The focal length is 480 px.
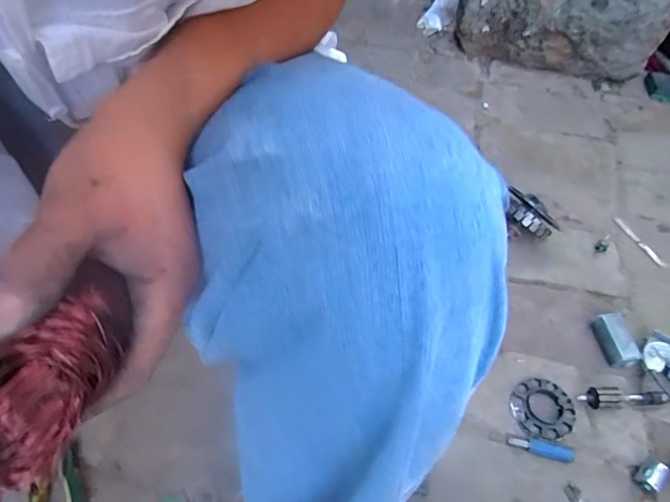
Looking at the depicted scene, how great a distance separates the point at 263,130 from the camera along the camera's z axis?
192 mm

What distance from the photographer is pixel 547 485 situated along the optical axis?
0.547 m

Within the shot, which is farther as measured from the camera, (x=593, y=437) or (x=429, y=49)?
(x=429, y=49)

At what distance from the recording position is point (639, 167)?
860 millimetres

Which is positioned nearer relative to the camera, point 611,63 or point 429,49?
point 611,63

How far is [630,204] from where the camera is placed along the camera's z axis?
827 millimetres

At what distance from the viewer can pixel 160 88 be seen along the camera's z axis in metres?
0.231

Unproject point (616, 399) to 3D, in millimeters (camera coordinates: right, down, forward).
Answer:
(344, 182, 590)

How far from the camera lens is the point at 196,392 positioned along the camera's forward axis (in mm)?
587

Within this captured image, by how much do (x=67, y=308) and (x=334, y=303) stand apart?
99mm

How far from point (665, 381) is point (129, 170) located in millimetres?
664

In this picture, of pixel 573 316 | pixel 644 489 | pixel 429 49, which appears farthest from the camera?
pixel 429 49

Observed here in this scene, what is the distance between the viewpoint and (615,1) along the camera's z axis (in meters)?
0.933

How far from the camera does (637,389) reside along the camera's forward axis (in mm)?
605

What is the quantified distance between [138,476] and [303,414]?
435mm

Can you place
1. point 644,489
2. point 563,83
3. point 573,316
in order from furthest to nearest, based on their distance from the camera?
point 563,83 → point 573,316 → point 644,489

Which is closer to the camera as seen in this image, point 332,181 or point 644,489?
point 332,181

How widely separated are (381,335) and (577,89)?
105.5 centimetres

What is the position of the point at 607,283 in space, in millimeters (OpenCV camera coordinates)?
(405, 48, 717)

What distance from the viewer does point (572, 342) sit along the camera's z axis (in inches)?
25.87

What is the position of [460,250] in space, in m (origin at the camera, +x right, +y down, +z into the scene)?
(0.041, 0.000, 0.160)

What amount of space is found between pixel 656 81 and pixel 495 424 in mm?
889

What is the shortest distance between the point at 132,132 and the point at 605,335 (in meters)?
0.639
